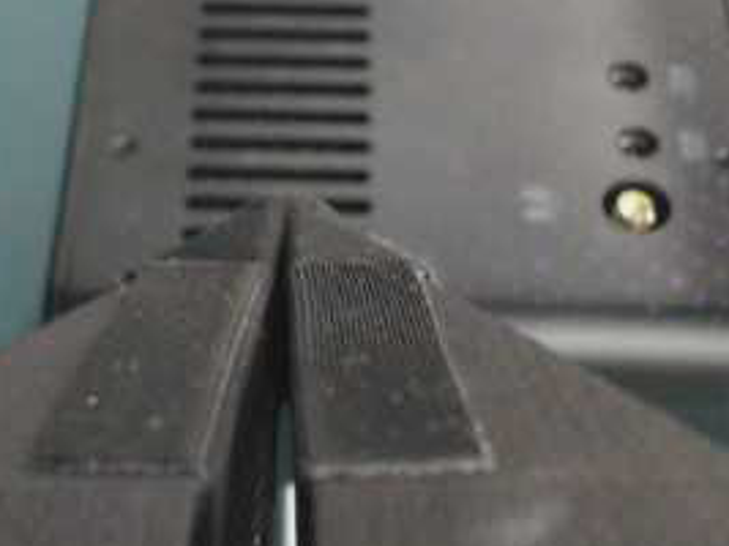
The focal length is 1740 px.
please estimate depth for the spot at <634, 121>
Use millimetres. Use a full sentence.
Looking through the camera, the spot at <634, 121> is about 290 mm away.
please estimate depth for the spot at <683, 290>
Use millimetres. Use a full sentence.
Looking through the camera, the spot at <683, 290> is about 269 mm away.
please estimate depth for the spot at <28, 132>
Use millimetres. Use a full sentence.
Looking through the camera, the spot at <28, 132> is about 532 mm away.
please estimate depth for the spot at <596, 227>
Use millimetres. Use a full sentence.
Looking through the camera, the spot at <596, 227> is about 276 mm away.
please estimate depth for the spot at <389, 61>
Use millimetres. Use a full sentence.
Looking through the camera, the spot at <389, 61> is about 296 mm away.
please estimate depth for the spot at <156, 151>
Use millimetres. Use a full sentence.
Looking through the camera, the spot at <156, 151> is about 280 mm away.
